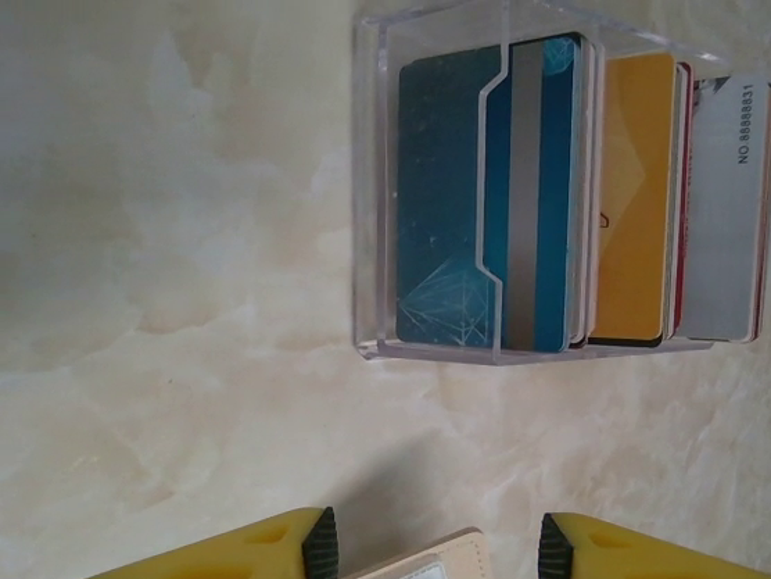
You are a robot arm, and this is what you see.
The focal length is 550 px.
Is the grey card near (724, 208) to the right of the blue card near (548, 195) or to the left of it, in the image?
right
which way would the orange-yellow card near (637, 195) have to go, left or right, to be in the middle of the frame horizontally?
left
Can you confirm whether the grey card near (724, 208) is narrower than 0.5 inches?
No
